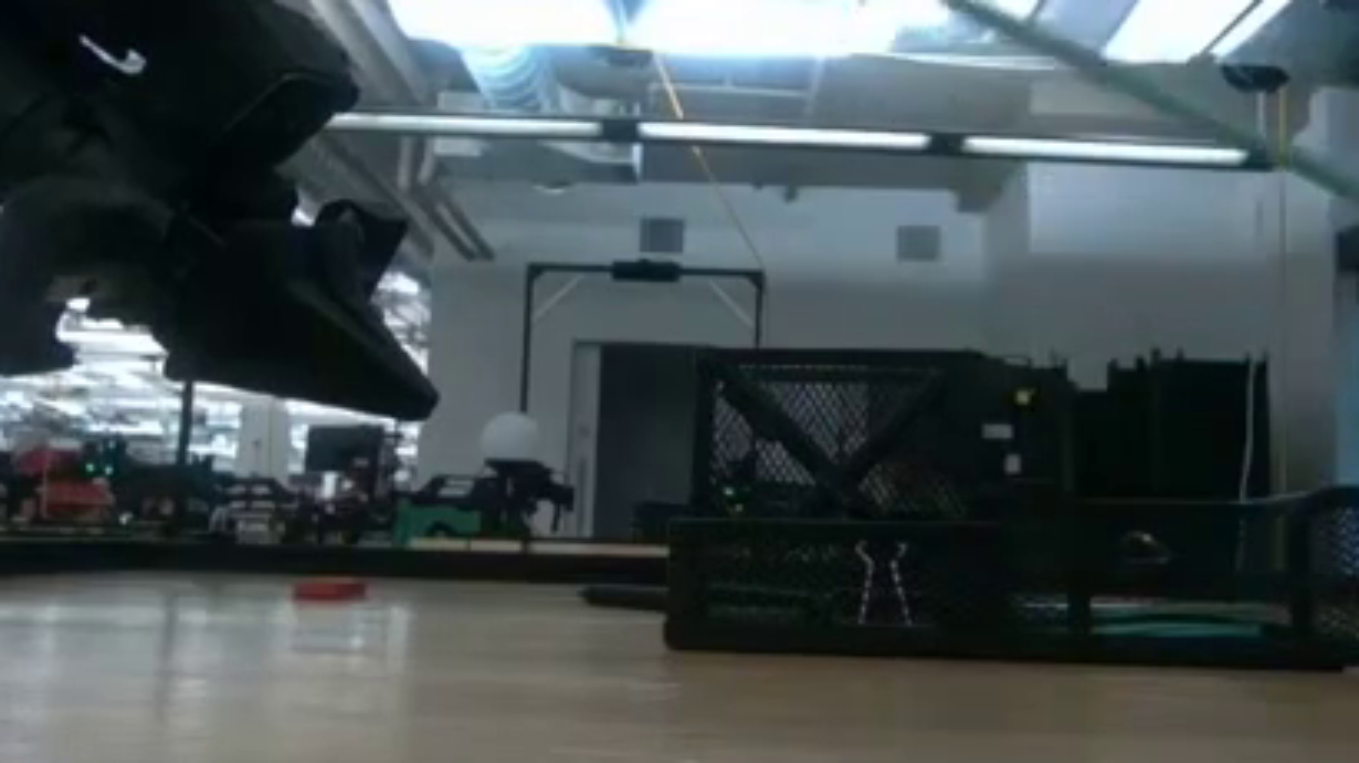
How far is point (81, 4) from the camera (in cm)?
35.8
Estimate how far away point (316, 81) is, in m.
0.354
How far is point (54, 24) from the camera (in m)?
0.396
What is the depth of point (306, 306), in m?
0.348
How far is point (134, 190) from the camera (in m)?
0.292
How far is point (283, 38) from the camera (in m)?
0.339
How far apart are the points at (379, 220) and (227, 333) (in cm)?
9.0
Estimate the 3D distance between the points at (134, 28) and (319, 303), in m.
0.121
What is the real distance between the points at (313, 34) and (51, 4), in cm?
9.0
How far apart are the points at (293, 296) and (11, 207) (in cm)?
8.3
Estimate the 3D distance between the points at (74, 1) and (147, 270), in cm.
10.8
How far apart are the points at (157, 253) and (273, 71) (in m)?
0.066
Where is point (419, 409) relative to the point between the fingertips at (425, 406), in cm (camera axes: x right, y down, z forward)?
-0.1, 0.1, -0.4
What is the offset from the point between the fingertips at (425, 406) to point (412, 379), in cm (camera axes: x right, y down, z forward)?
-0.3, -0.9, -0.5
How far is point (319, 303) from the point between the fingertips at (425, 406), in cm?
4.7
